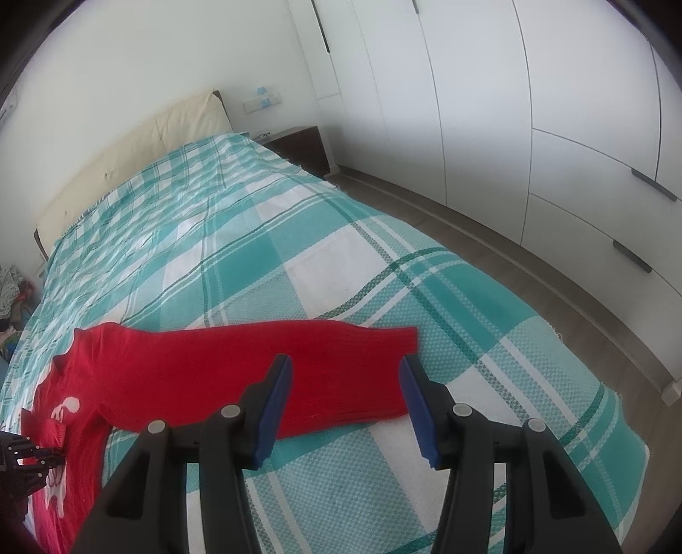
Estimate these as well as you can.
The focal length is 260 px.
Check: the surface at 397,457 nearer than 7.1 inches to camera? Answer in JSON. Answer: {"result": true}
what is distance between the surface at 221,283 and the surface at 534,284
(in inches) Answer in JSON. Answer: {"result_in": 36.3}
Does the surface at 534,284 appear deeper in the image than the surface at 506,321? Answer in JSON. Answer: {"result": true}
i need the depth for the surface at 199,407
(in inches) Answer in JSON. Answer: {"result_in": 7.0}
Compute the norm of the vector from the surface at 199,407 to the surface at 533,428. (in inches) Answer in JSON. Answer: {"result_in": 8.7}
